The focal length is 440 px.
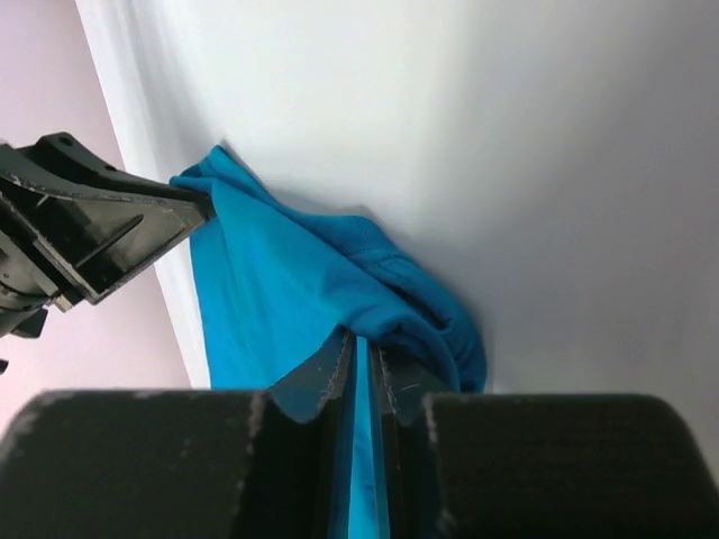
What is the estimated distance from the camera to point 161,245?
27.6cm

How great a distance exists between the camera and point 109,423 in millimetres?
39

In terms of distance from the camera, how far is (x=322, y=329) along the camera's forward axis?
20.6cm

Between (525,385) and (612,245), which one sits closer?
(612,245)

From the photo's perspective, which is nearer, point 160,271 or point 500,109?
point 500,109

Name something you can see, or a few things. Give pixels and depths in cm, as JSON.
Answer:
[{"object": "shirt", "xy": [281, 281], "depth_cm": 22.8}]

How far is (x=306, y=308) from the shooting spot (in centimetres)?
21.5

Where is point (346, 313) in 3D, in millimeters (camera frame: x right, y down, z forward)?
(-2, 9, 160)

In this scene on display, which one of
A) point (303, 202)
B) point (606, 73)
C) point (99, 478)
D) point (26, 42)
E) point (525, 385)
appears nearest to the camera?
point (99, 478)

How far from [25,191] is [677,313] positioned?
29.9 cm

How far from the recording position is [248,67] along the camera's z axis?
22.7 centimetres

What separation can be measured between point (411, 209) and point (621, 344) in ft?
0.262

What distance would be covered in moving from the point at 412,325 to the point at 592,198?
6.4cm

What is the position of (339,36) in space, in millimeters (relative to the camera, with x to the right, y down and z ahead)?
(-4, -95, 164)

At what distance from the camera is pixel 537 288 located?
0.127 m

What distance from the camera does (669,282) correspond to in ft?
0.324

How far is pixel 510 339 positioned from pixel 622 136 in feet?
0.221

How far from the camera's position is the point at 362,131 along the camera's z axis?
0.170 meters
